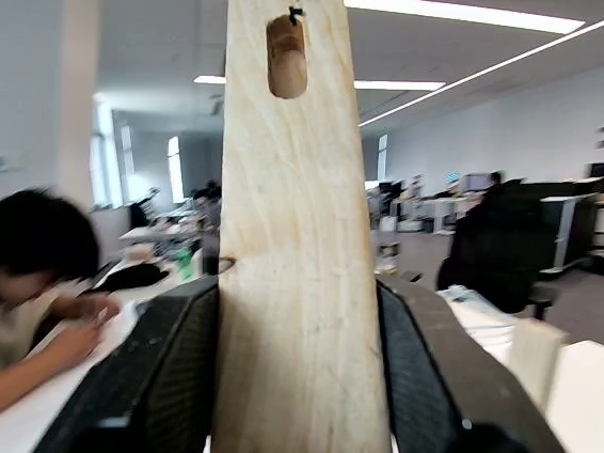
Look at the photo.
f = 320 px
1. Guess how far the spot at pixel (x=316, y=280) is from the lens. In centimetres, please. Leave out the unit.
8.1
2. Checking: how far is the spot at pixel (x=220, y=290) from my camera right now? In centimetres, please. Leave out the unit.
8.0
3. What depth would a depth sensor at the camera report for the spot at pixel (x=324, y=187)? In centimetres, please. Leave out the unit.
9.0
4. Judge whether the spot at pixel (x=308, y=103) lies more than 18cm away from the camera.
No.
